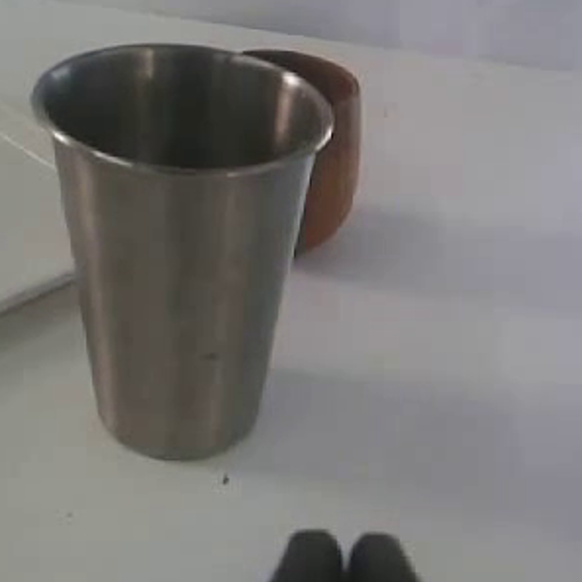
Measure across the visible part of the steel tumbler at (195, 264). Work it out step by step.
Physical size ≈ 14.1 cm
Opposite edges: (195, 46), (195, 459)
Apparent size = 459 - 46 = 413 px
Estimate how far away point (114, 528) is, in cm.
32.1
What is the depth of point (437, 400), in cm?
39.4
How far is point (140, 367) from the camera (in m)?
0.310
